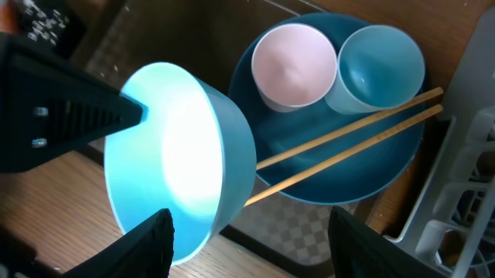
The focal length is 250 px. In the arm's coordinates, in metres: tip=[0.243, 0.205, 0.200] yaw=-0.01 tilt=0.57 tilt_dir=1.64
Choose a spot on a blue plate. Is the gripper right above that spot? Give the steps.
Blue plate: pixel (358, 177)
Spot straight below the gripper: (253, 196)
Error right in the picture ≈ 0.115 m
Error up in the picture ≈ 0.018 m
Picture right, in the arm's axes = (cos(yaw), sin(yaw)) = (cos(-0.01), sin(-0.01)) = (1.000, -0.010)
Picture up, in the arm's axes = (-sin(yaw), cos(yaw)) = (0.010, 1.000)
Move = error right * picture right + error up * picture up = 0.115 * (1.000, -0.010) + 0.018 * (0.010, 1.000) = (0.115, 0.017) m
Goal = tip + move = (0.243, 0.205) + (0.115, 0.017) = (0.358, 0.222) m
Length of the move = sqrt(0.115^2 + 0.017^2) = 0.116 m
Lined up (within 0.02 m)? 0.116 >= 0.02, so no
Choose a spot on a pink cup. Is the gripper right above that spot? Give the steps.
Pink cup: pixel (295, 56)
Spot straight below the gripper: (253, 196)
Error right in the picture ≈ 0.043 m
Error up in the picture ≈ 0.142 m
Picture right, in the arm's axes = (cos(yaw), sin(yaw)) = (cos(-0.01), sin(-0.01)) = (1.000, -0.010)
Picture up, in the arm's axes = (-sin(yaw), cos(yaw)) = (0.010, 1.000)
Move = error right * picture right + error up * picture up = 0.043 * (1.000, -0.010) + 0.142 * (0.010, 1.000) = (0.044, 0.142) m
Goal = tip + move = (0.243, 0.205) + (0.044, 0.142) = (0.287, 0.347) m
Length of the move = sqrt(0.044^2 + 0.142^2) = 0.149 m
Lined up (within 0.02 m)? 0.149 >= 0.02, so no
